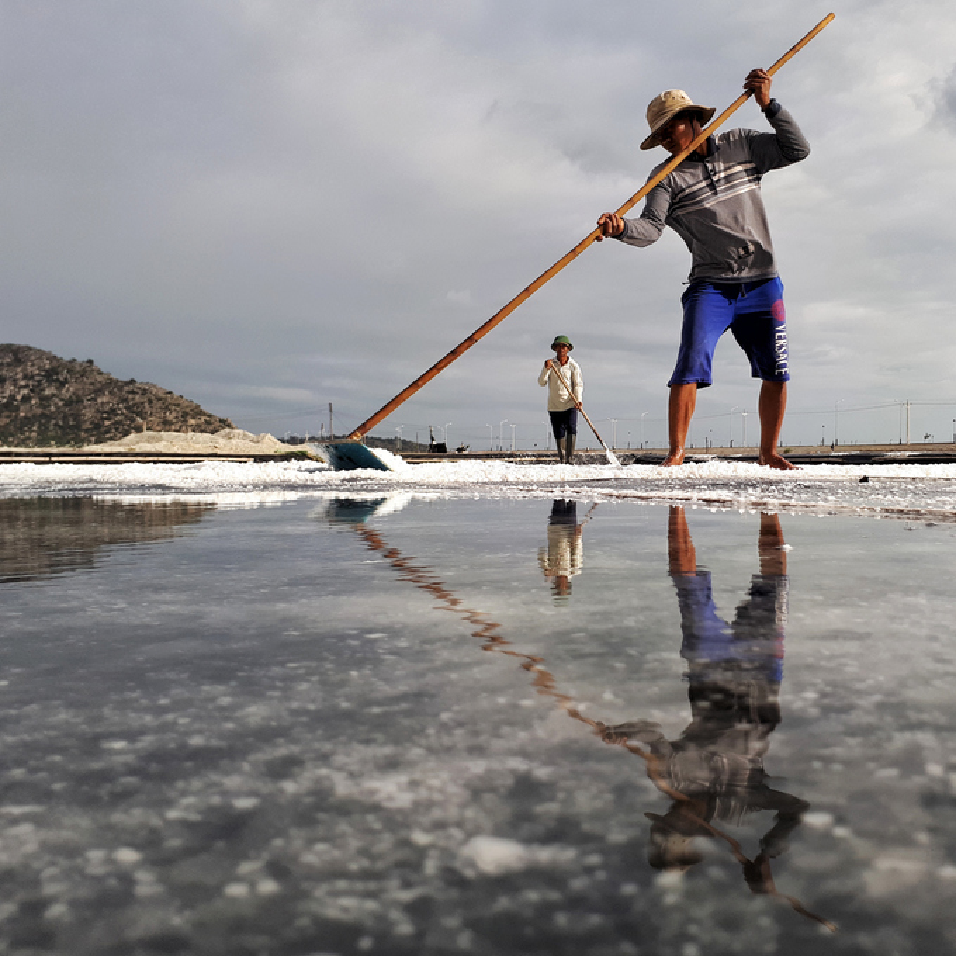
* **the man raking salt at pixel (721,252) to the wide-brim straw hat at pixel (669,111) straight line:** 0.63m
* **distance the gray striped long-sleeve shirt at pixel (723,201) to point (429,786):** 3.53m
* **front-most of point (429,786), the man raking salt at pixel (721,252):** Point (429,786)
* **estimated depth of the wide-brim straw hat at pixel (669,111):** 4.90m
* **camera range to the gray striped long-sleeve shirt at pixel (723,201):** 4.90m
* **point (331,807) camera distance:** 1.99m
* **distance point (689,187) to point (347,802):** 3.61m
* **sensor-to-point (347,802) distance:** 1.99m
